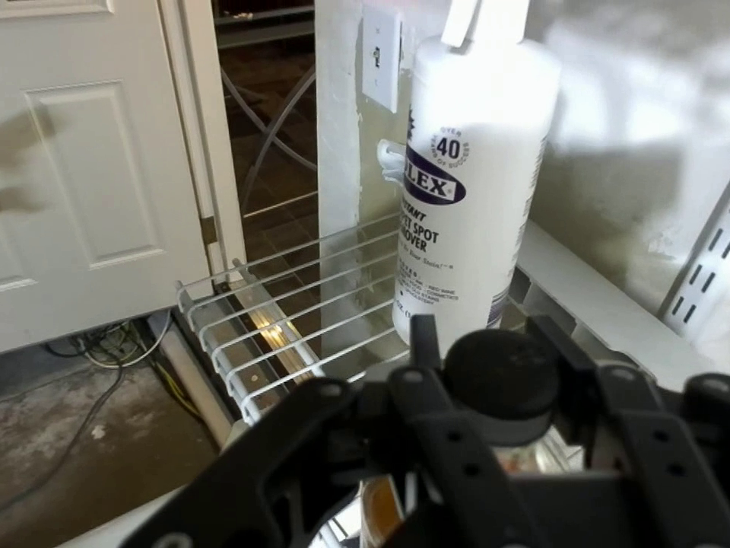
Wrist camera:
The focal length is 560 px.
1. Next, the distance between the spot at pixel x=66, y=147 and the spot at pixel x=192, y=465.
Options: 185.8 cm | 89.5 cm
89.5 cm
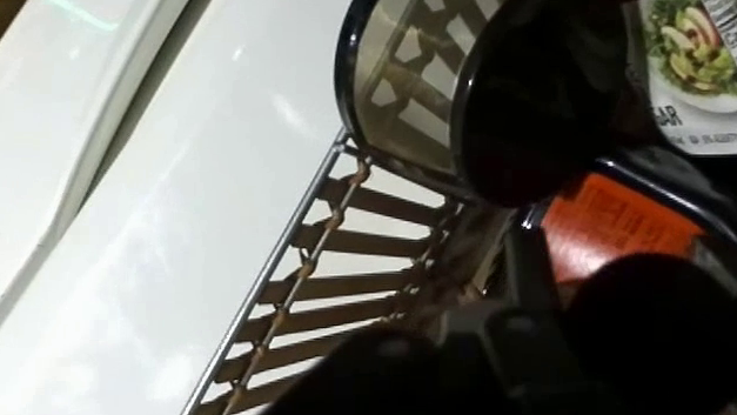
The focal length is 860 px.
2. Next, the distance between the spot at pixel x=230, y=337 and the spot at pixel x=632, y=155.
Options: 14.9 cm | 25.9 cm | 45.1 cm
14.9 cm
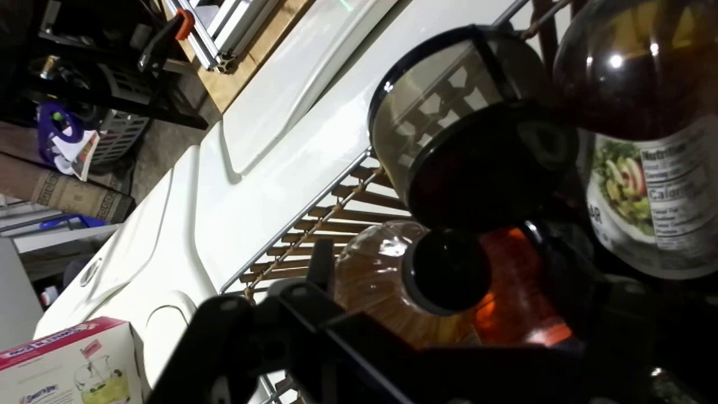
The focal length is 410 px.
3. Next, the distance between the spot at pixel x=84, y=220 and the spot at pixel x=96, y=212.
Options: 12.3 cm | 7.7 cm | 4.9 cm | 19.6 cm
12.3 cm
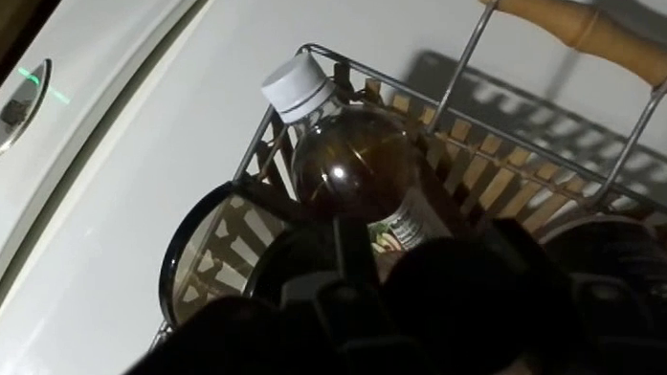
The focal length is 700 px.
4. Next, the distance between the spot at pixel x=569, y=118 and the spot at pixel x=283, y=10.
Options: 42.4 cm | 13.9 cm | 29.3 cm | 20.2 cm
20.2 cm
